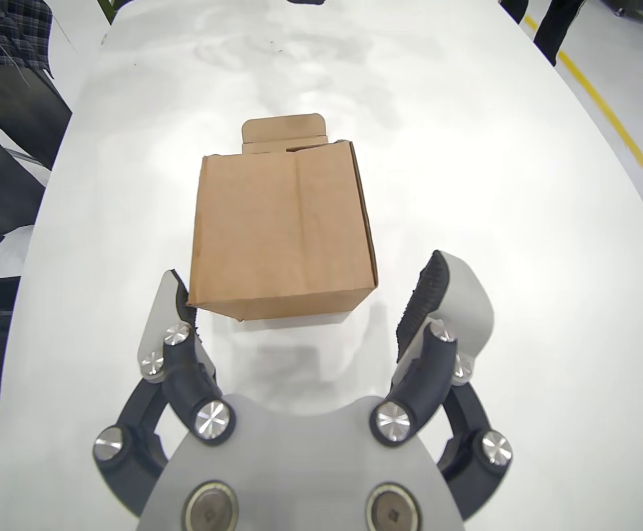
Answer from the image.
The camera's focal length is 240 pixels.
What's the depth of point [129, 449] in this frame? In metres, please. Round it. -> 0.06
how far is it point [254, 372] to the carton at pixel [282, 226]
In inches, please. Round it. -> 5
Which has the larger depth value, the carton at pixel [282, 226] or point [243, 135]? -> point [243, 135]
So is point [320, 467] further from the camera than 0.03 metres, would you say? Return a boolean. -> True
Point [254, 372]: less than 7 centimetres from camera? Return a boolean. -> False
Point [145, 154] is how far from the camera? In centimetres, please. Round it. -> 23
